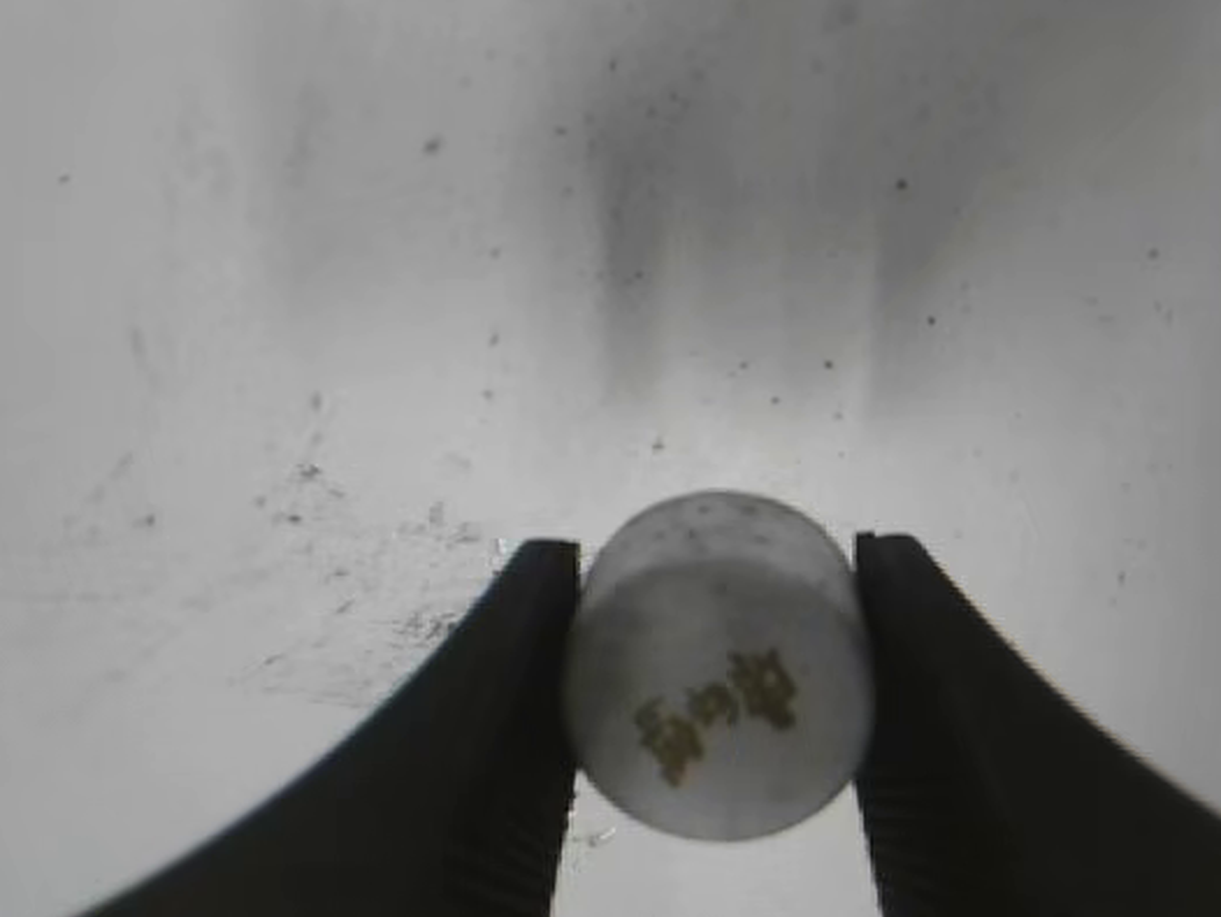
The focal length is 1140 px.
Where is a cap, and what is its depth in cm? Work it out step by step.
Position in the image: (720, 667)
Edge pixels: (690, 496), (739, 838)
Size in the image = √((739 − 690)² + (838 − 496)²) = 345 px
True size ≈ 3.1 cm
Distance = focal length × true size / size in the image = 1140 × 3.1 / 345 = 10.2 cm
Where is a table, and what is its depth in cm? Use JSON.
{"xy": [1029, 219], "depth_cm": 13.9}
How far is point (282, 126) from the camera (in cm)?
14.0
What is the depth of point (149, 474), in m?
0.162
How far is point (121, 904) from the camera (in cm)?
6.3
